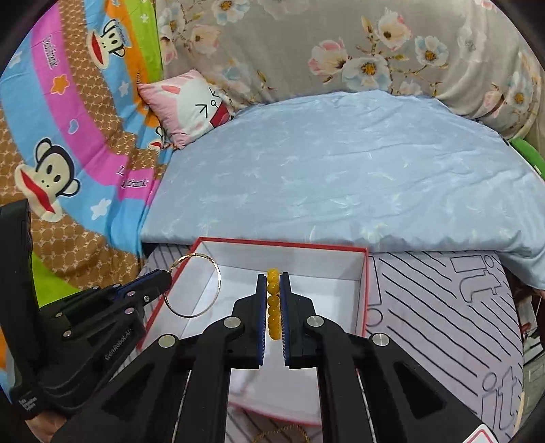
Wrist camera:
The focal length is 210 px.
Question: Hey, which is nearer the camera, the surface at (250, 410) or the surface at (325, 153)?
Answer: the surface at (250, 410)

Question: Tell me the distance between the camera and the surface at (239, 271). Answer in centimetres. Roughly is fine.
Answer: 31 cm

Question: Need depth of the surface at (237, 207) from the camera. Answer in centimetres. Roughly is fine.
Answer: 37 cm

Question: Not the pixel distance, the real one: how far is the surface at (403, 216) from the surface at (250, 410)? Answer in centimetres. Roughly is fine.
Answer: 32 cm

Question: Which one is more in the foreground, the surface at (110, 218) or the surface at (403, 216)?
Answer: the surface at (403, 216)

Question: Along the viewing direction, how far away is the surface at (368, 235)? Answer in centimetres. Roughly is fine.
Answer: 27 cm

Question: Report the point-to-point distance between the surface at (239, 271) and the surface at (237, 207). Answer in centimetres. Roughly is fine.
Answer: 12 cm

